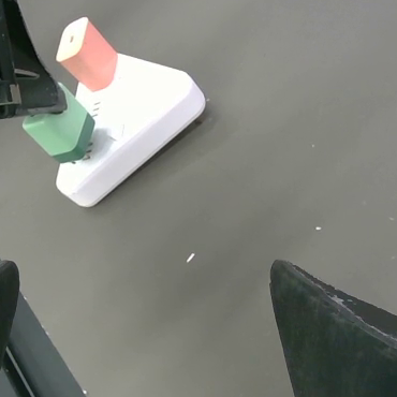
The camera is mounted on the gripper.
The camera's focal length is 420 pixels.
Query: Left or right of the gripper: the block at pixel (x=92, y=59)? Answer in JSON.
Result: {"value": "left"}
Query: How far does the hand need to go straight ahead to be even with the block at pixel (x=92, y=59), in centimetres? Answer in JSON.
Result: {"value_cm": 23.4}
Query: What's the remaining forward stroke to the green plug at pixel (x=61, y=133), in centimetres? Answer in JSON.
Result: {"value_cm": 15.3}
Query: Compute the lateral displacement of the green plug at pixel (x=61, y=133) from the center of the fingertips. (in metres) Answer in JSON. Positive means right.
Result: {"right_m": -0.061}
